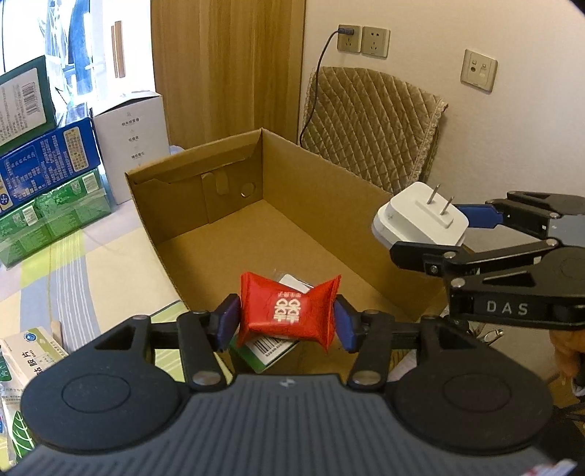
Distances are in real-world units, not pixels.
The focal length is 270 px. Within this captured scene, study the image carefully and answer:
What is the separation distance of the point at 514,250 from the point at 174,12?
73.1 cm

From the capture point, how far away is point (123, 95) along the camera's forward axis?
1.342ft

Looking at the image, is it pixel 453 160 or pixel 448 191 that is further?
pixel 448 191

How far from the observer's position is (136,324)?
8.3 cm

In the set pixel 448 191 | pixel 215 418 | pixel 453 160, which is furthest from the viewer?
pixel 448 191

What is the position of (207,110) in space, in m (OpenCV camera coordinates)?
(-0.218, -0.336, 0.670)

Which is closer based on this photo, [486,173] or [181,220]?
[181,220]

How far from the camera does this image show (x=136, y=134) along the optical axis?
1.336 ft

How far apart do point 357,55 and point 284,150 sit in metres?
0.531

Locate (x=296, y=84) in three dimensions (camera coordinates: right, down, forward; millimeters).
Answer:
(30, -510, 835)

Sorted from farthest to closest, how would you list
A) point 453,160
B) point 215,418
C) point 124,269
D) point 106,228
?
point 453,160 > point 106,228 > point 124,269 > point 215,418

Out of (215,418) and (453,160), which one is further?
(453,160)

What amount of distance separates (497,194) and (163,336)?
2.449ft

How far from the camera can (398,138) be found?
0.620 meters

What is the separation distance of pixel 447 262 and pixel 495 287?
4.0 centimetres

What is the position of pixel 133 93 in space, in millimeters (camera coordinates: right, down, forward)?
(-298, -273, 417)

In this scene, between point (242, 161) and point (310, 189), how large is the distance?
115mm

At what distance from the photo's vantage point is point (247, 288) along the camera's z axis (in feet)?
0.477

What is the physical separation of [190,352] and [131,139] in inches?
18.16

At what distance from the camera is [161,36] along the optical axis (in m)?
0.460

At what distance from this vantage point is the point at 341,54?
2.234 feet

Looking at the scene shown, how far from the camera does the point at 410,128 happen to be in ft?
1.914

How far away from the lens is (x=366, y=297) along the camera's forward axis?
0.326 m
